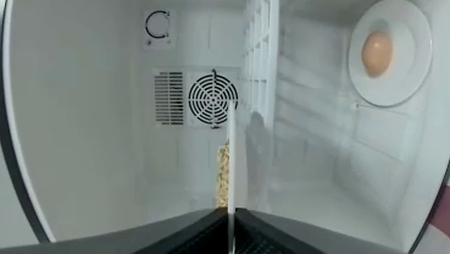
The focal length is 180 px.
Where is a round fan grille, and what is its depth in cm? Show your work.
Location: (212, 90)
Edges: (197, 119), (227, 79)
Span in the image = sqrt((227 - 197)**2 + (119 - 79)**2) = 50 px
Real span ~ 8.0 cm
Depth = focal length * real span / span in the image = 180 * 8.0 / 50 = 28.8 cm
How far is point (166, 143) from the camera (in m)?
0.311
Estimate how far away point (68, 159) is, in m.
0.142
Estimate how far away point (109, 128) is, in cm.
21.6
